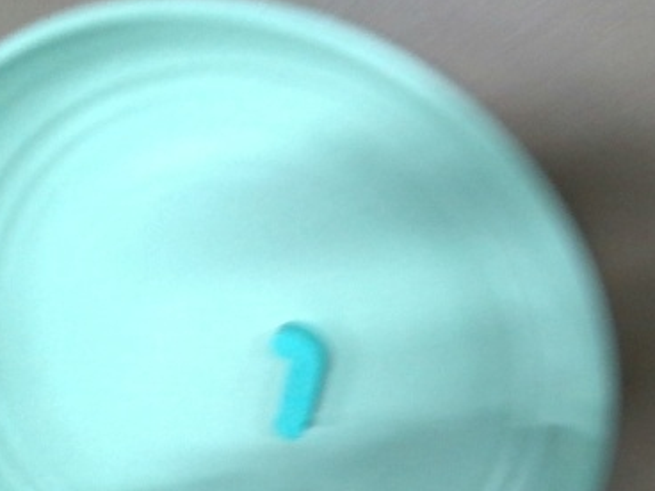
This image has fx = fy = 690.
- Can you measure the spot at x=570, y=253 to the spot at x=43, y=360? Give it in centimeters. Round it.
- around 15 centimetres
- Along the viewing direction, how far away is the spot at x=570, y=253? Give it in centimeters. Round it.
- around 15 centimetres
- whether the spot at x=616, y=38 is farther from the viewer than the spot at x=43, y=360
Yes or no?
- no
